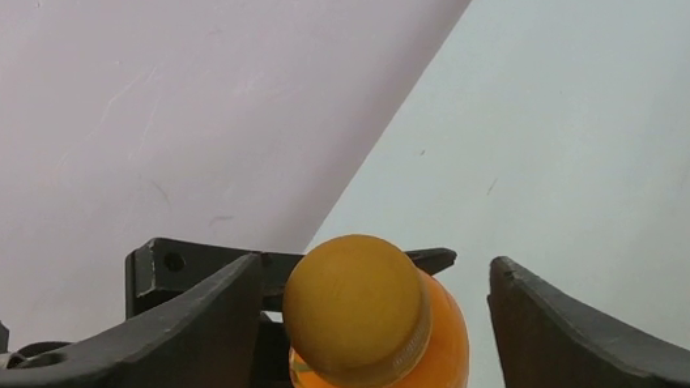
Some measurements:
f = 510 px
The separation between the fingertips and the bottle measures two centimetres.
